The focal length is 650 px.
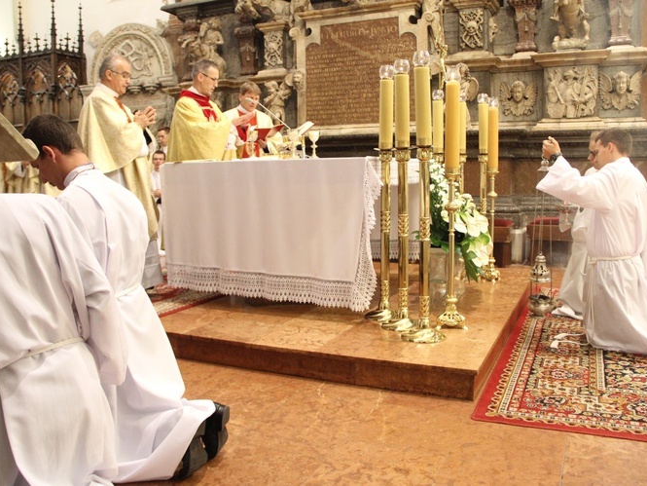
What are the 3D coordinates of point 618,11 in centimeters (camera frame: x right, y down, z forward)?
(315, -247, 690)

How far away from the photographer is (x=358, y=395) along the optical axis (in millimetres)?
3196

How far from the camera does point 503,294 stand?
4.78 metres

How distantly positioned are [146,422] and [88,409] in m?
0.62

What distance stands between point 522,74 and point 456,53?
786mm

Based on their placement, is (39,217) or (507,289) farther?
(507,289)

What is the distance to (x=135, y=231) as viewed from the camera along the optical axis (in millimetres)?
2542

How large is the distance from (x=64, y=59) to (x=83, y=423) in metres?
10.3

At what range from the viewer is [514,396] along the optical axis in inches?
122

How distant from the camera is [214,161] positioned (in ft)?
15.2

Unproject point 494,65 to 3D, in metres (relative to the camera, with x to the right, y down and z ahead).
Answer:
(1.93, -1.99, 7.28)

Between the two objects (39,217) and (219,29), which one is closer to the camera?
(39,217)

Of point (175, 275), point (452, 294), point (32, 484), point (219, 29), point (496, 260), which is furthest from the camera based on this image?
point (219, 29)

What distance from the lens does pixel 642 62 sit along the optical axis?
6.88 meters

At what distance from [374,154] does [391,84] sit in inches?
151

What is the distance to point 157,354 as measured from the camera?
8.47 feet

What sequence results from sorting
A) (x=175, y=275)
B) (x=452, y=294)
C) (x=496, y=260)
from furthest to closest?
(x=496, y=260) > (x=175, y=275) > (x=452, y=294)

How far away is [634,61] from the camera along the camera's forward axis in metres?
6.89

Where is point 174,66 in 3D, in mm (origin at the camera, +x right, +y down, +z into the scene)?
(-2312, -2736, 10109)

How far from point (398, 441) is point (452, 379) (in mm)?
579

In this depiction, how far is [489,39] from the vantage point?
7388 millimetres

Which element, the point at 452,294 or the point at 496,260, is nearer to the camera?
the point at 452,294

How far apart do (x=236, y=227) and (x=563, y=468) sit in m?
2.72
